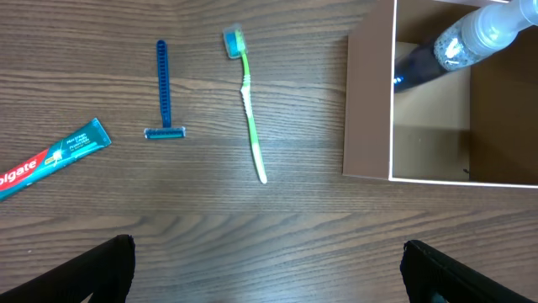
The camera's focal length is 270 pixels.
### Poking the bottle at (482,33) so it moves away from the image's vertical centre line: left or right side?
left

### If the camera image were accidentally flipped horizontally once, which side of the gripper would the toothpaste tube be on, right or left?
right

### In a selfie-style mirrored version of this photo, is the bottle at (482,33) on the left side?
yes

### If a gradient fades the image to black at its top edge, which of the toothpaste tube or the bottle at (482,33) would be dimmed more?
the bottle

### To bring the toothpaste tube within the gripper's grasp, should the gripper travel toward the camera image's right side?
no

